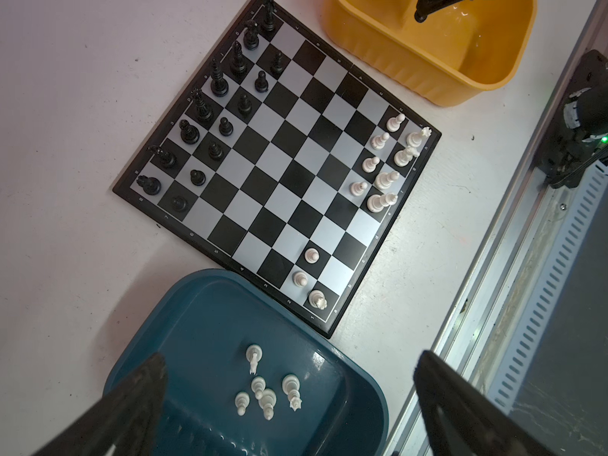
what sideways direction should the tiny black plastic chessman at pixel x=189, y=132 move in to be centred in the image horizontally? Right
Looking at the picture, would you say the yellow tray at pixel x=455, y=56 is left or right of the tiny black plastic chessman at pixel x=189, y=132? Right
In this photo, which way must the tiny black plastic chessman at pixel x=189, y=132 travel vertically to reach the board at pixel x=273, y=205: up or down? Down
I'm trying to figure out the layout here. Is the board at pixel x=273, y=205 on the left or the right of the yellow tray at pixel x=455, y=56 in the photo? Left
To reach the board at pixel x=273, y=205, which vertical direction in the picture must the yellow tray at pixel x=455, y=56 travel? Down
